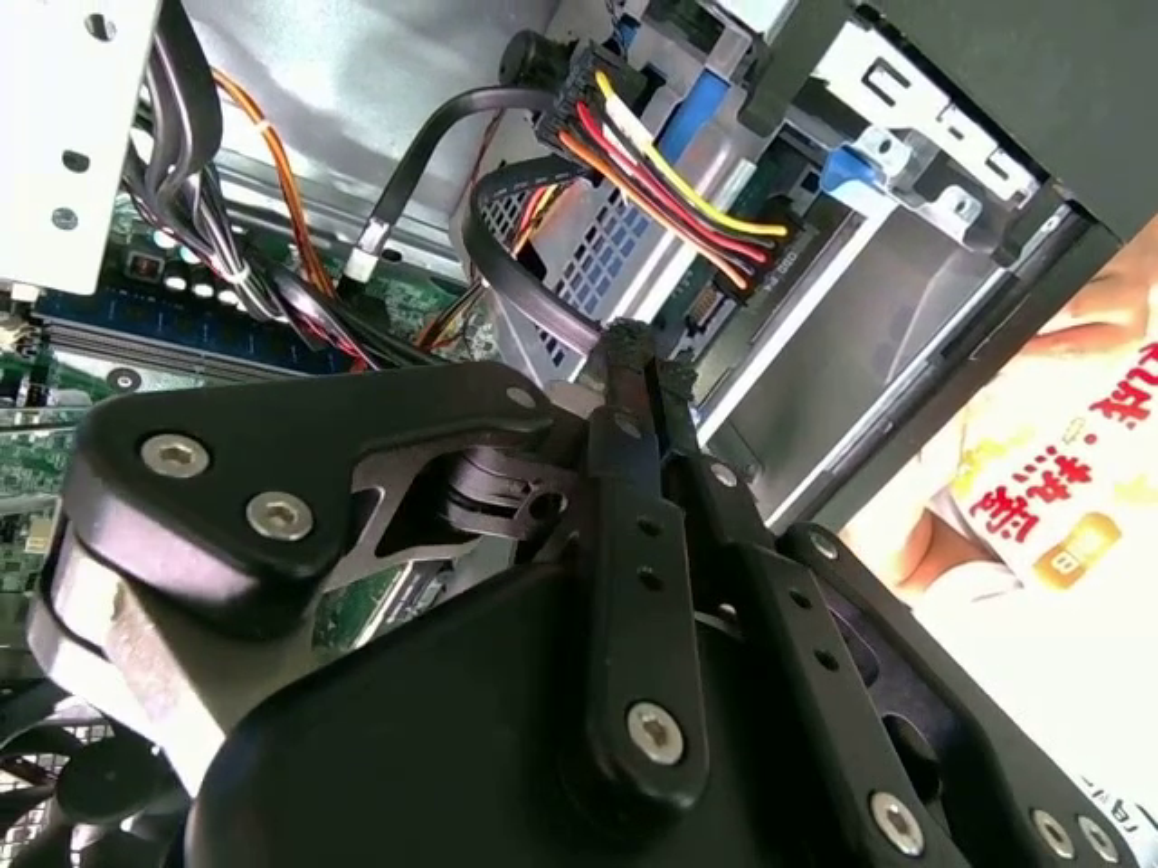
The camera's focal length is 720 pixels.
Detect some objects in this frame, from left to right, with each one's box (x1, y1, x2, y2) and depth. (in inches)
1. black cooling fan: [0, 694, 188, 868]; 11.7 in
2. blue memory slot: [36, 286, 349, 374]; 9.8 in
3. orange wire: [214, 69, 335, 297]; 9.6 in
4. blue memory slot: [657, 71, 729, 163]; 7.4 in

